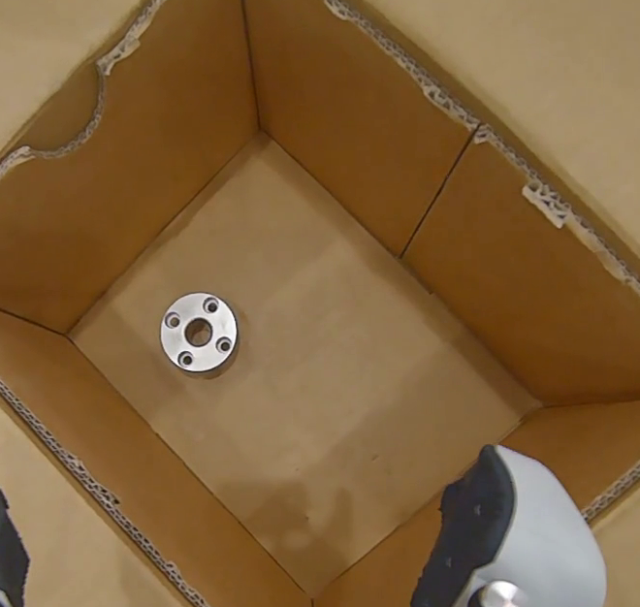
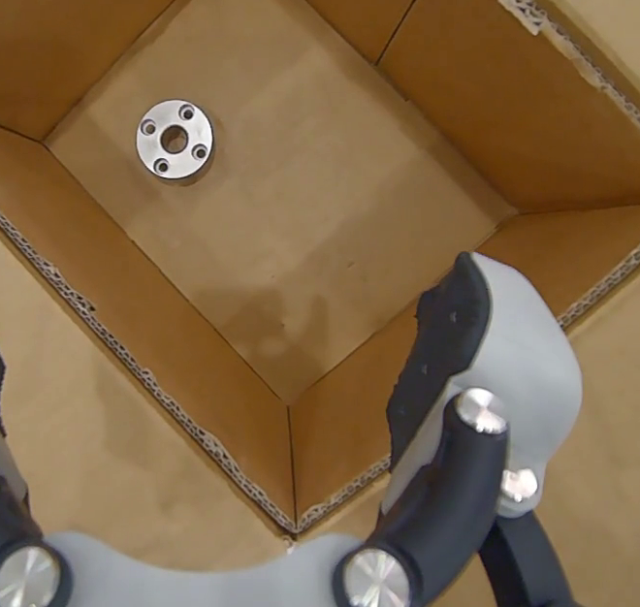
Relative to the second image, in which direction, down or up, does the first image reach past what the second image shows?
Up
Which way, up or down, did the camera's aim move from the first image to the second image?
Down
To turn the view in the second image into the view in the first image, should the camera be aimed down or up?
Up
